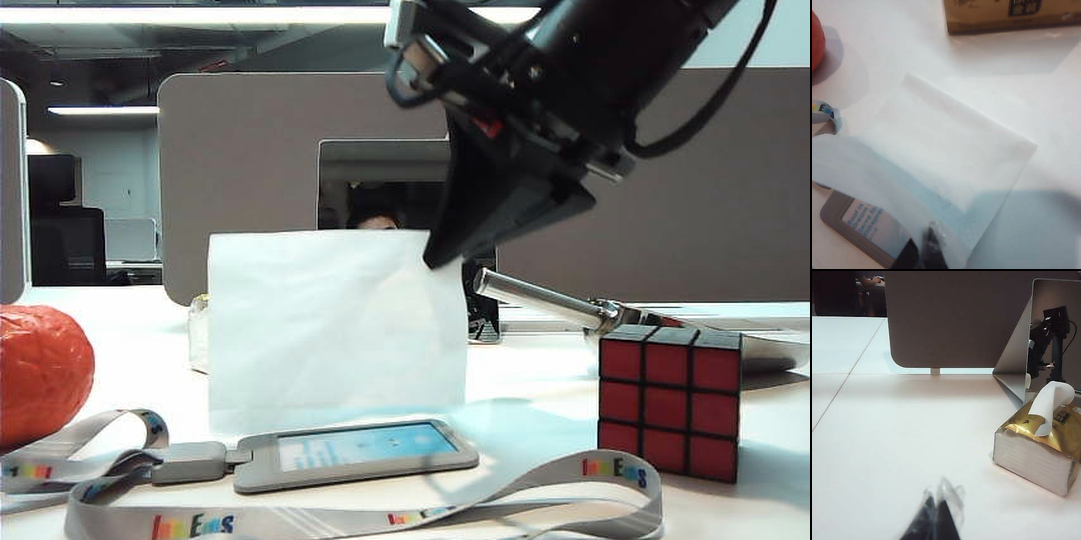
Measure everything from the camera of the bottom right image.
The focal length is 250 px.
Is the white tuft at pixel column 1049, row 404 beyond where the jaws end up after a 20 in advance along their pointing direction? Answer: No.
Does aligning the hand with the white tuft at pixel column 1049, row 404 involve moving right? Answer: Yes.
